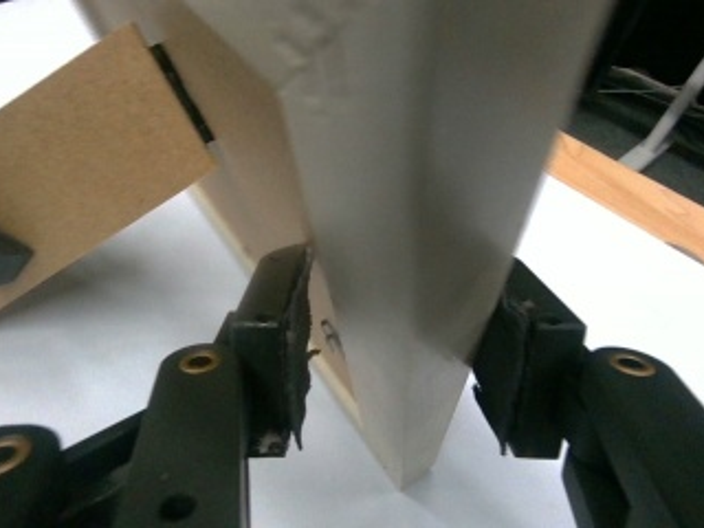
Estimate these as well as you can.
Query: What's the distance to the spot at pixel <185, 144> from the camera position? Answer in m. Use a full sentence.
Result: The spot at pixel <185, 144> sits 0.156 m from the camera.
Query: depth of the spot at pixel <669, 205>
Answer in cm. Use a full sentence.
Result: From where the picture was taken, the spot at pixel <669, 205> is about 37.1 cm away.
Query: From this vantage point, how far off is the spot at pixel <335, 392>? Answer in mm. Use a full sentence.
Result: In camera coordinates, the spot at pixel <335, 392> has a depth of 212 mm.
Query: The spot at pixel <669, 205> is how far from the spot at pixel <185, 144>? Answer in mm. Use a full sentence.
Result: The segment joining the spot at pixel <185, 144> and the spot at pixel <669, 205> has a length of 368 mm.
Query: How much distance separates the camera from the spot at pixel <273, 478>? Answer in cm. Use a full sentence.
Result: Relative to the camera, the spot at pixel <273, 478> sits at a depth of 18.7 cm.
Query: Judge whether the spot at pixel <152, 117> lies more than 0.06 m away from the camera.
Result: Yes.
